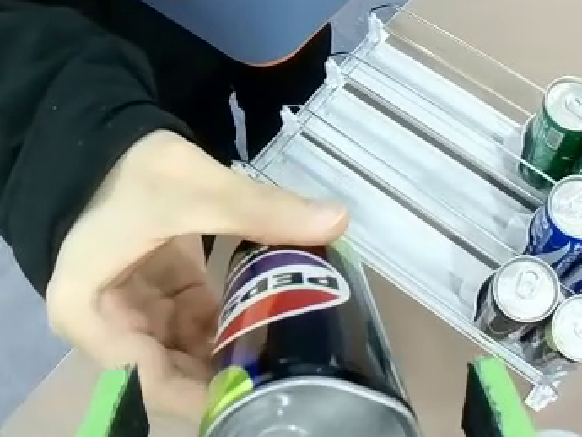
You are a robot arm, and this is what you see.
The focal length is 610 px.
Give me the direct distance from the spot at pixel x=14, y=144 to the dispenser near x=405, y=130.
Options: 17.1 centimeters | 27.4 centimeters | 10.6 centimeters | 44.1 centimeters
44.1 centimeters
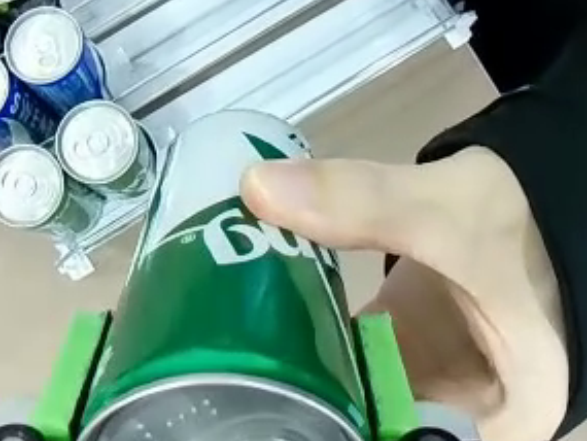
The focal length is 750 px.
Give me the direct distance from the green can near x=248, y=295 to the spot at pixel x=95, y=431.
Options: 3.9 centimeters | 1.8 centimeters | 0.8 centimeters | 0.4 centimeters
3.9 centimeters
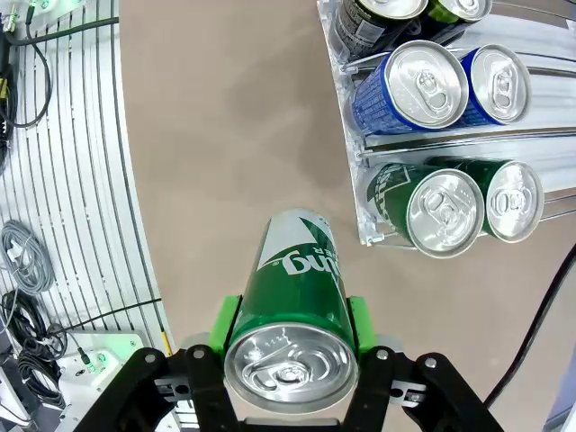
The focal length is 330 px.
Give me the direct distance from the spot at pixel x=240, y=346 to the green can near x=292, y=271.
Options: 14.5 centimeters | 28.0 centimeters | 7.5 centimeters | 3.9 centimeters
3.9 centimeters
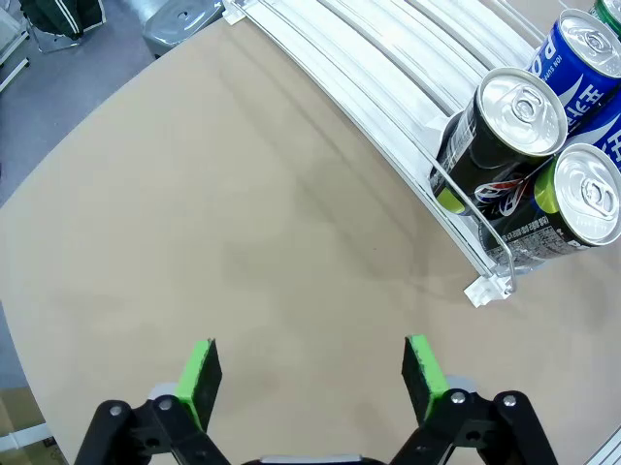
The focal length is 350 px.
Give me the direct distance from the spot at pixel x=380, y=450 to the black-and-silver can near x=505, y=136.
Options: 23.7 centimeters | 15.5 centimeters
23.7 centimeters
